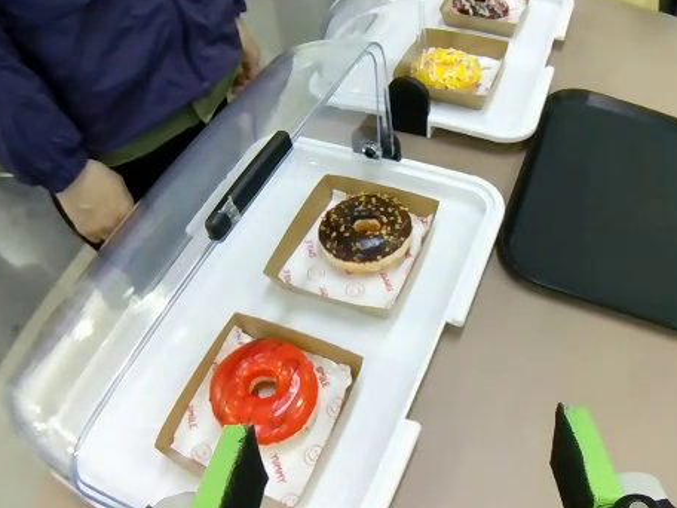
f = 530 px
Considering only the image's vertical axis, the way the small brown cardboard tray at (489, 46) lies from the shallow brown cardboard tray at (419, 205) is up.
Taking the black tray at (618, 222) as reference, the chocolate donut at (367, 229) appears on the left side in the photo.
Considering only the image's vertical axis, the way the red donut at (262, 363) lies from the shallow brown cardboard tray at (419, 205) is down.
direction to move the black tray at (618, 222) to reach the shallow brown cardboard tray at (419, 205), left or right: left
The answer for where the red donut at (262, 363) is vertically in the image relative to the black tray at (618, 222) is down.
